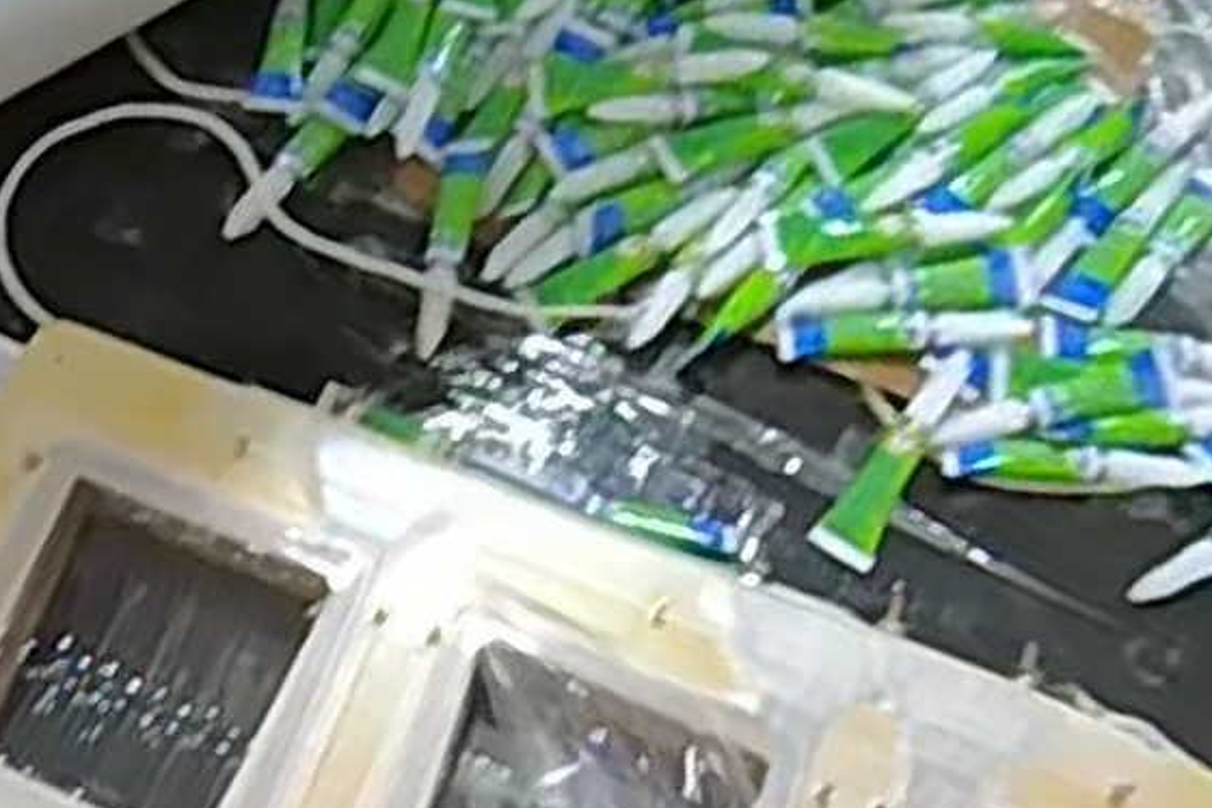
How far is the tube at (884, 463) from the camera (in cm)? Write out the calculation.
Endpoints: (971, 354), (833, 559)
True span ≈ 8.2 cm
Apparent span = √((971 − 833)² + (559 − 354)²) = 247 px
Focal length ≈ 1690 px
Distance = focal length × true span ÷ apparent span = 1690 × 8.2 ÷ 247 = 56.1 cm
